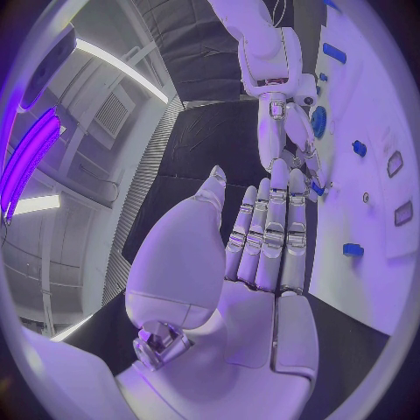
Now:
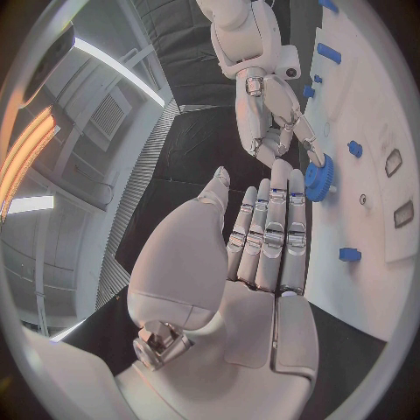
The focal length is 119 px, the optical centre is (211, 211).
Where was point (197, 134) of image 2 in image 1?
[201, 130]
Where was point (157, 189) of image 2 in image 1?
[162, 185]
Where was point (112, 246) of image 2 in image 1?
[118, 242]
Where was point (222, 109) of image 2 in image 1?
[226, 105]
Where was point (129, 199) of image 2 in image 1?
[135, 196]
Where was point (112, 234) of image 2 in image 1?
[118, 230]
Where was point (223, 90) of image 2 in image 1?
[227, 85]
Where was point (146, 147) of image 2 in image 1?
[151, 144]
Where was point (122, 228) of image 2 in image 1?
[128, 225]
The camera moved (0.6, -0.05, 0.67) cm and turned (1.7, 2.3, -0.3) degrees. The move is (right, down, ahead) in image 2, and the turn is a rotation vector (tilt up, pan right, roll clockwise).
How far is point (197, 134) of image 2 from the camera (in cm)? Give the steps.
Same point in image 1: (201, 130)
Lens distortion: too large to triangulate
Depth ≈ 104.6 cm
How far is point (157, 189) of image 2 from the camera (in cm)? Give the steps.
Same point in image 1: (162, 185)
Lens distortion: too large to triangulate
Depth ≈ 101.7 cm
